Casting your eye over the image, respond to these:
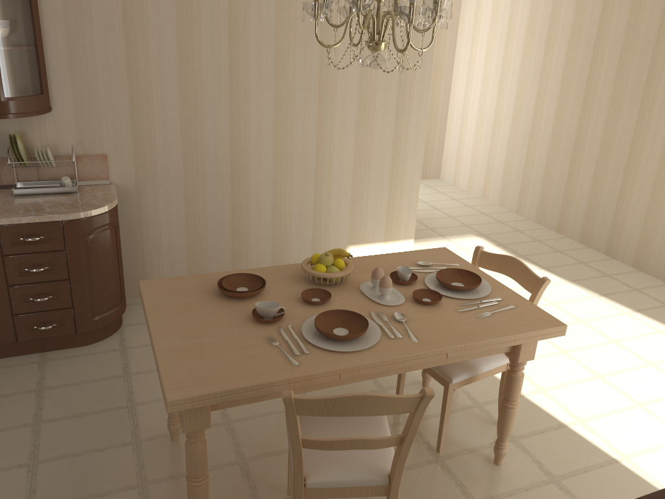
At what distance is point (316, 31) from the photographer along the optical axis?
1960 mm

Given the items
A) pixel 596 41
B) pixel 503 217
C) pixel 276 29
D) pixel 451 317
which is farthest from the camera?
pixel 503 217

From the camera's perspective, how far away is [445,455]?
2.70 metres

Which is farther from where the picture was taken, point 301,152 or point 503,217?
point 503,217

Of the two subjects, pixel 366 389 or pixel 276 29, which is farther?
pixel 276 29

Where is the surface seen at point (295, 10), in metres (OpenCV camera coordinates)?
(-0.24, -1.56, 3.75)

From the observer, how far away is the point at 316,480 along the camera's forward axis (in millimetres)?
1936

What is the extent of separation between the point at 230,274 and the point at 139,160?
5.24 feet

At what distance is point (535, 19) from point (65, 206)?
16.0 feet

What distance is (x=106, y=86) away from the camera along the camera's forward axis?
3.48m

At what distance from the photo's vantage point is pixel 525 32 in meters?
5.99

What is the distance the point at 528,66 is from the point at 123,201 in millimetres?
4363

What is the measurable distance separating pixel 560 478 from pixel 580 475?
104 mm

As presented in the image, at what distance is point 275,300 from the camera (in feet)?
7.83

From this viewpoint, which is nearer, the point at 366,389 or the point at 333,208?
the point at 366,389

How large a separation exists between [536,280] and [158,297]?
5.51ft

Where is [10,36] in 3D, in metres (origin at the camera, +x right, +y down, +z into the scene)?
(-1.68, -1.11, 3.00)

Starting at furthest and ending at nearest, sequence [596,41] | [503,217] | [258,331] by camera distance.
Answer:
[503,217] > [596,41] > [258,331]

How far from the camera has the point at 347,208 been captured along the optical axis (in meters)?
4.42

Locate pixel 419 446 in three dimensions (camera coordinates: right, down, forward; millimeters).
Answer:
(417, 938, 2751)

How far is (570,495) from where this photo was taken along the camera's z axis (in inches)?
98.5

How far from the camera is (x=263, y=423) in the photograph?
2841 millimetres

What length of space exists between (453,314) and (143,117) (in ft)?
7.80
